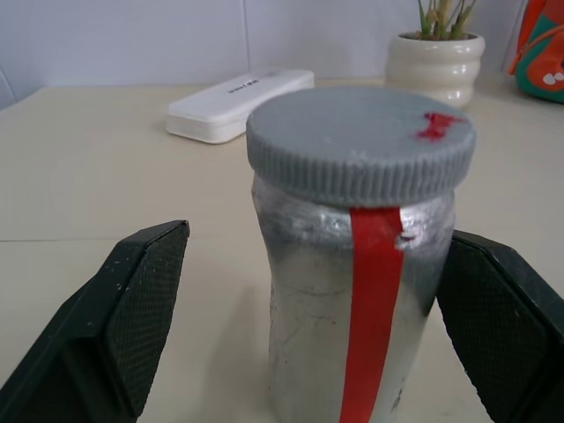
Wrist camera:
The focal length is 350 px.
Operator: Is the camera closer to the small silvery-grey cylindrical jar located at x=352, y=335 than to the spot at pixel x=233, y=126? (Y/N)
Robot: Y.
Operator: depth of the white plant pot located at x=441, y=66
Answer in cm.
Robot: 37 centimeters.
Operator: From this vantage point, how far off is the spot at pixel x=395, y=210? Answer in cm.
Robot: 6 centimeters.
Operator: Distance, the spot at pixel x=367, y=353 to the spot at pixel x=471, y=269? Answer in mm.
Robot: 29 millimeters.
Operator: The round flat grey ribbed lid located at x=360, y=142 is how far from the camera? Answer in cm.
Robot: 6 centimeters.
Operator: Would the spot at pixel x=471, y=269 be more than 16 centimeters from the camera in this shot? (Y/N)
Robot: N.
